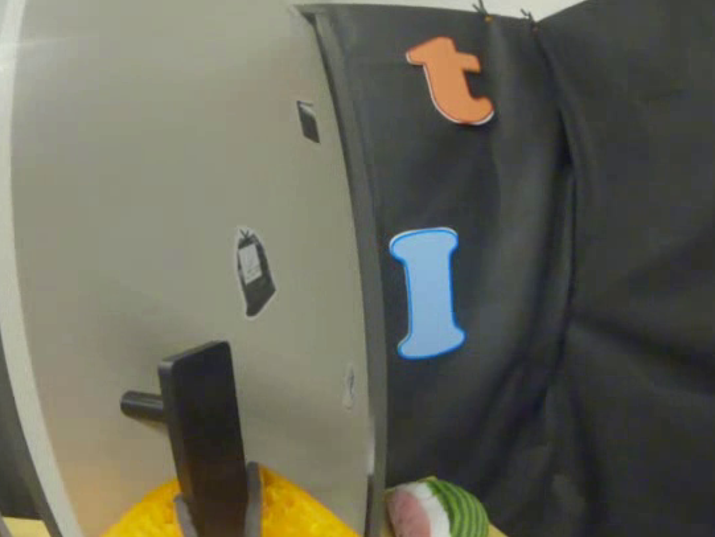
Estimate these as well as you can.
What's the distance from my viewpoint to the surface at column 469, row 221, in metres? 0.904 metres
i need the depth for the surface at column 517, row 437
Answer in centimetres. 93.5 centimetres
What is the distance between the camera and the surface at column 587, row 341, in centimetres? 89.6 centimetres
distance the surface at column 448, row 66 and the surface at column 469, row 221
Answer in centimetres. 41.3 centimetres
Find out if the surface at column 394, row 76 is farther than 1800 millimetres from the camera no
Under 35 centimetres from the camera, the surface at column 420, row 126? no
